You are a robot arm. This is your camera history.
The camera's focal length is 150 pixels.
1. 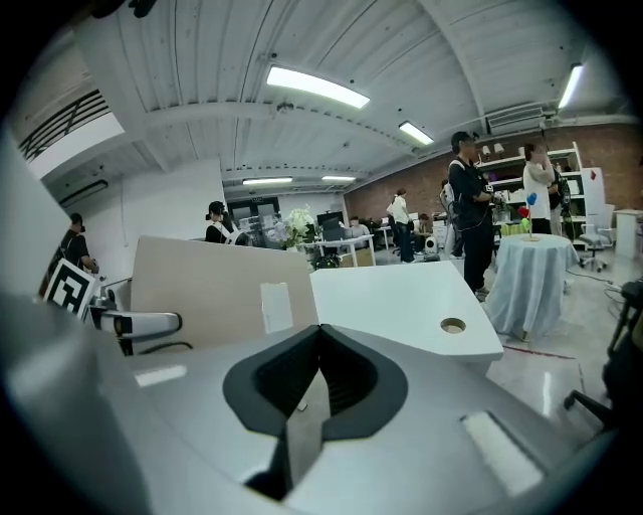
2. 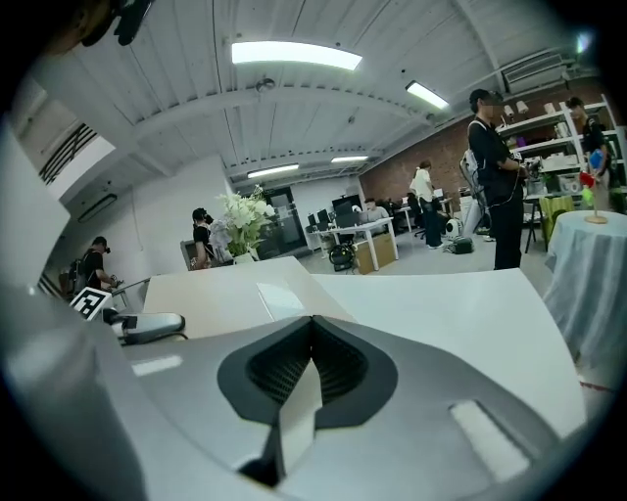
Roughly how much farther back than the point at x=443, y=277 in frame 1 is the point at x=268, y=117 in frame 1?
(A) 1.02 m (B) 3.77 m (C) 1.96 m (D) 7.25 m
A
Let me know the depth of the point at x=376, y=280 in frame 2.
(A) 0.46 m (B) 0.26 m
A
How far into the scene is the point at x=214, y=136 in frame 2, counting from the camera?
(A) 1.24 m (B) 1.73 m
B
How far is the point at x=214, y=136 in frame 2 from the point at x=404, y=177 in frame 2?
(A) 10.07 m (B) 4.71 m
B
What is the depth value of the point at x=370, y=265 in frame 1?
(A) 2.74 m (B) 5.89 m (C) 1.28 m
A
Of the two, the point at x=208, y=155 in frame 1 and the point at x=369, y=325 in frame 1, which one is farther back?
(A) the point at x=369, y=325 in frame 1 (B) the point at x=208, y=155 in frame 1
B
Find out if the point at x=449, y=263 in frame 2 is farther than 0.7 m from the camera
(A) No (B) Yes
B
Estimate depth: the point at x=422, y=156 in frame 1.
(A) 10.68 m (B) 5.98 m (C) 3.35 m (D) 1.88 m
C
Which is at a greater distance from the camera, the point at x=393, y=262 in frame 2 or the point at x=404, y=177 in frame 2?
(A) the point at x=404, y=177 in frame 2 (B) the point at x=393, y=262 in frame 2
A
